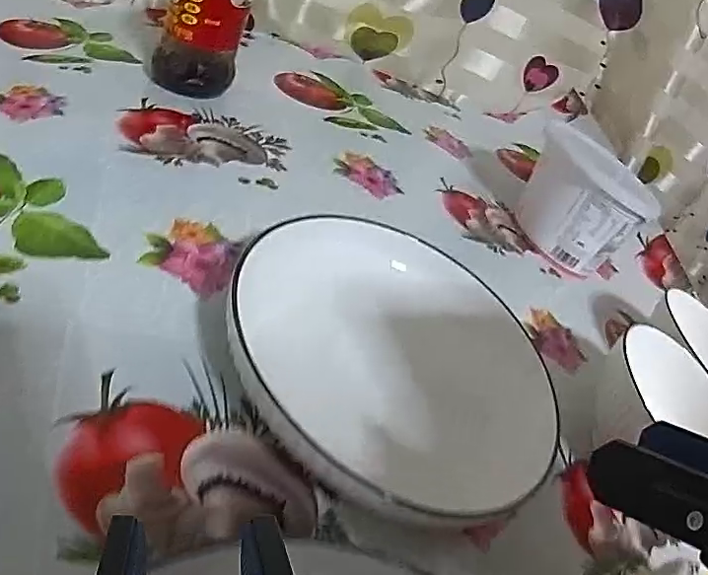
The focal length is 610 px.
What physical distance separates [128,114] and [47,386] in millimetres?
235

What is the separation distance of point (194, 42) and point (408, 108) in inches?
10.37

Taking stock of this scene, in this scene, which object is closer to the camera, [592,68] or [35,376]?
[35,376]

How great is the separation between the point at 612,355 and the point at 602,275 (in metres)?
0.232

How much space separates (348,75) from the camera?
61.2cm

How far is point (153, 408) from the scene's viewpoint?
229 mm

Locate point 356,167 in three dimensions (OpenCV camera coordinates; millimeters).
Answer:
(4, -90, 453)

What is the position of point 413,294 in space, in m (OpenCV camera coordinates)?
(0.034, 0.003, 0.340)

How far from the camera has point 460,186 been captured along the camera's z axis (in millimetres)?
518

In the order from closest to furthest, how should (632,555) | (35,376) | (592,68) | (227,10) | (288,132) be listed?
(35,376), (632,555), (227,10), (288,132), (592,68)

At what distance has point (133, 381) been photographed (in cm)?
23.3

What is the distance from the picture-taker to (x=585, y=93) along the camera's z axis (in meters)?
0.708

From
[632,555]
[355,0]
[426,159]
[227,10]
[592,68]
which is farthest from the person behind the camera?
[592,68]

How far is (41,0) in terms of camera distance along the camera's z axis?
1.591 feet

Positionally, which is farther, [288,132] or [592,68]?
[592,68]

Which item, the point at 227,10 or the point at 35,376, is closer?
the point at 35,376

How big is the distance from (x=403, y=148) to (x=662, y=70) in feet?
1.203

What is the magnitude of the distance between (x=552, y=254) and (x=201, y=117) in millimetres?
296

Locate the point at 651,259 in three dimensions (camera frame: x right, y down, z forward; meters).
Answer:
(0.310, -0.038, 0.574)

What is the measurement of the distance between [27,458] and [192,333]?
9.8 cm

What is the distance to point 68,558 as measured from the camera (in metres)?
0.170

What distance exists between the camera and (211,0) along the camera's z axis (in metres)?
0.390

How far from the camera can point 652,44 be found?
62.0 cm
